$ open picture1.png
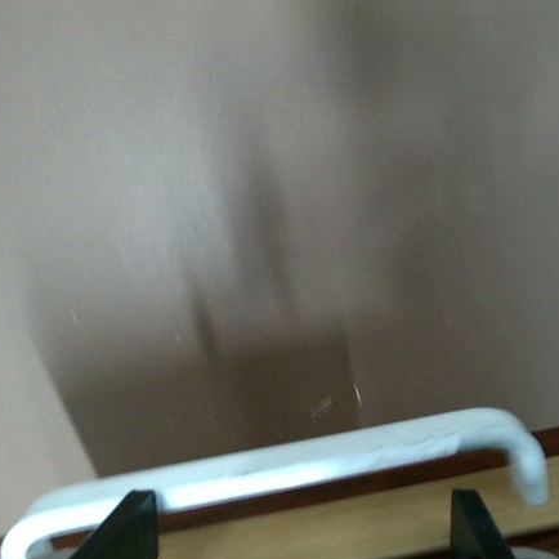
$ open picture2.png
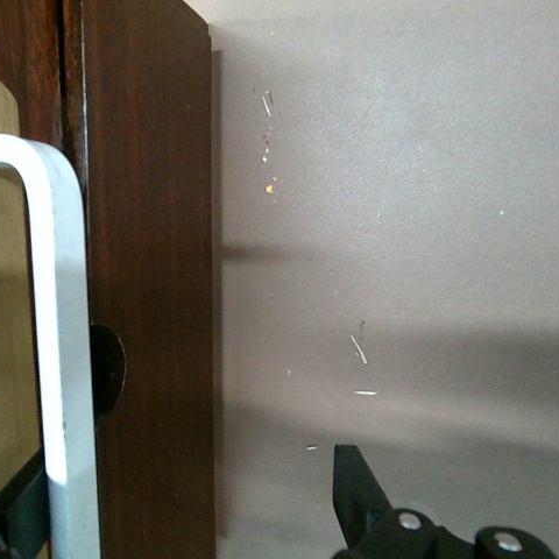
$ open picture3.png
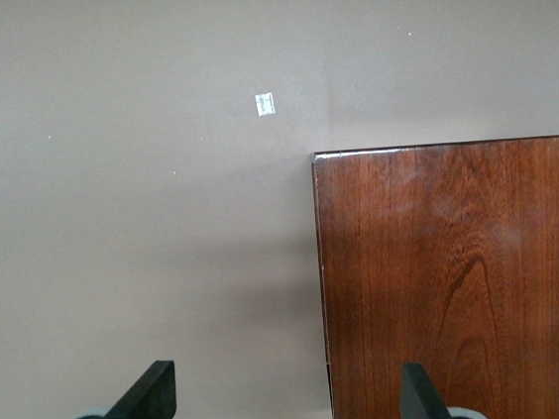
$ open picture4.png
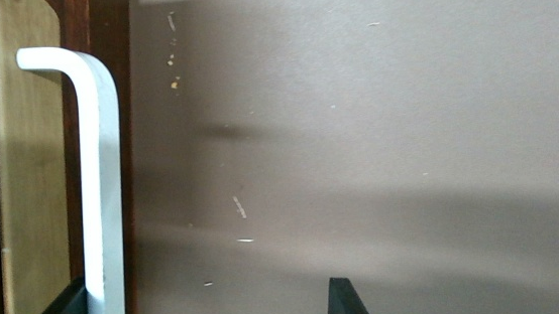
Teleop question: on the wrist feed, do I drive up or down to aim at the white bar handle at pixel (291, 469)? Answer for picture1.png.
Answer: up
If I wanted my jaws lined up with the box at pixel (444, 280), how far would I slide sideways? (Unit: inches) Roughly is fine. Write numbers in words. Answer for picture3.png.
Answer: six inches to the right
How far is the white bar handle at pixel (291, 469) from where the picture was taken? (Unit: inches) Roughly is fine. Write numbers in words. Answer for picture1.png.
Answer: six inches
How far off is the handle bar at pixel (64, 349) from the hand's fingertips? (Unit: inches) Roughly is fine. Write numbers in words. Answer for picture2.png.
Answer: three inches
